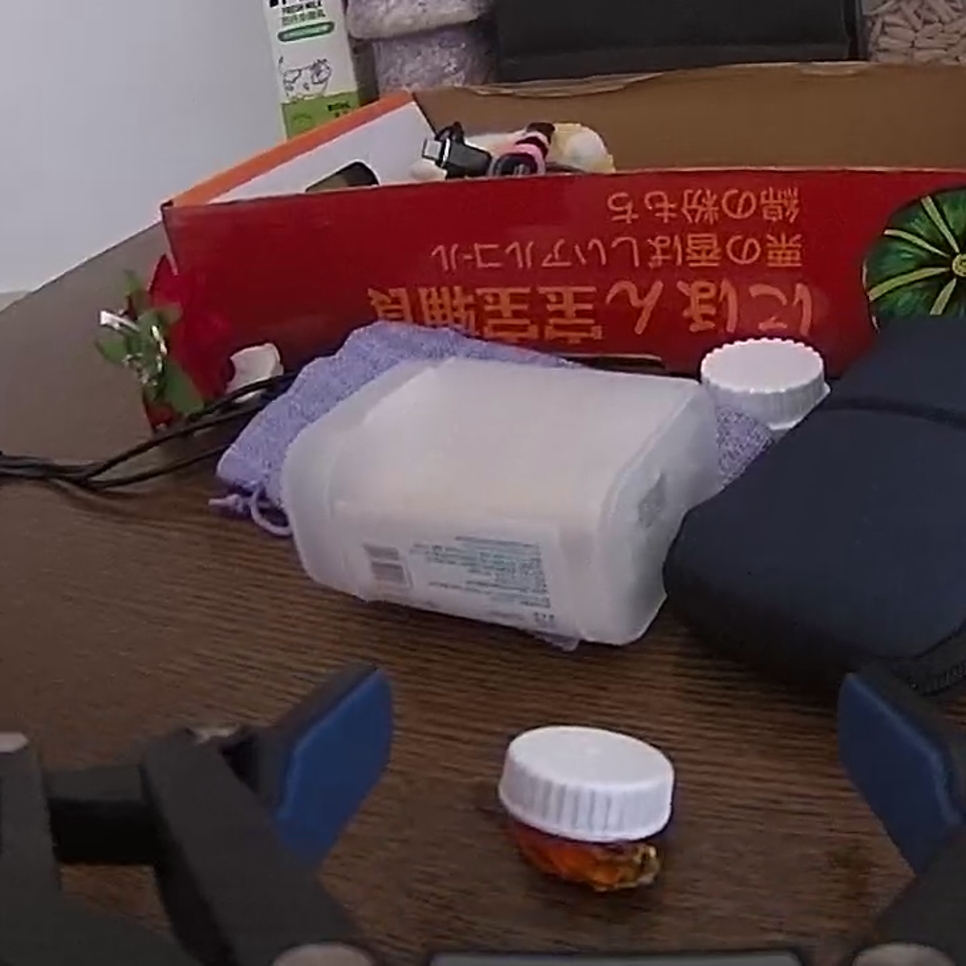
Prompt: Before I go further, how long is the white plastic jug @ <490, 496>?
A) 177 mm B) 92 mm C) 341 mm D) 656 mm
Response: B

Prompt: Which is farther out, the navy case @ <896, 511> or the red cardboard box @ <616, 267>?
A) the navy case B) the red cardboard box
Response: B

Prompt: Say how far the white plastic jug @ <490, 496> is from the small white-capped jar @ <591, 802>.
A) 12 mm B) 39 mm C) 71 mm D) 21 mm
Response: C

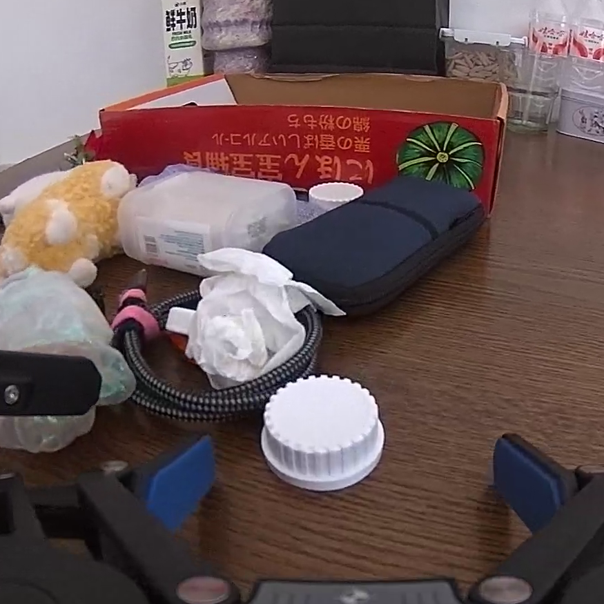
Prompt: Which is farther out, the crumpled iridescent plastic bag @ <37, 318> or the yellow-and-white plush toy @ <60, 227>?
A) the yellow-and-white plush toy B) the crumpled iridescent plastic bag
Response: A

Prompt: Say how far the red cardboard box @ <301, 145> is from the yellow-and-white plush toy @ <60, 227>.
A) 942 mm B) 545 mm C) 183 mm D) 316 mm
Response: C

